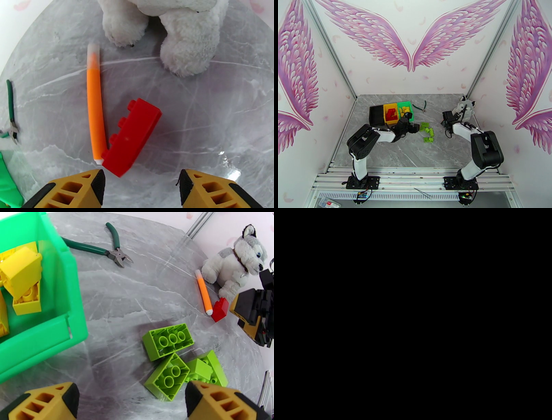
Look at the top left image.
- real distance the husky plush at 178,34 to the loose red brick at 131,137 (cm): 9
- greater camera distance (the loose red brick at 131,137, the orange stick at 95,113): orange stick
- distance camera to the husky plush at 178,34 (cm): 10
